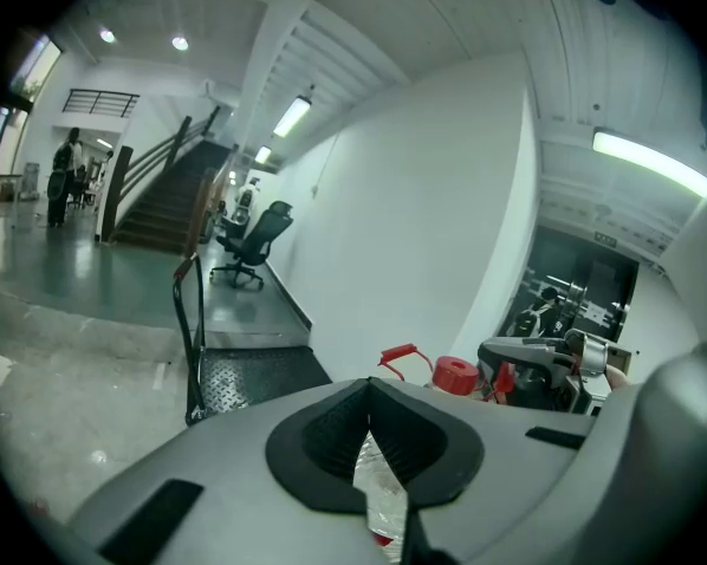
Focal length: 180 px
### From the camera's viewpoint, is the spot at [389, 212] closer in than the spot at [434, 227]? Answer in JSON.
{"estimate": false}

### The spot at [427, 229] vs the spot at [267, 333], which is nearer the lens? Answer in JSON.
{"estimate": "spot at [427, 229]"}

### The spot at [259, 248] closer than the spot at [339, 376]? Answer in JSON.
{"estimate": false}

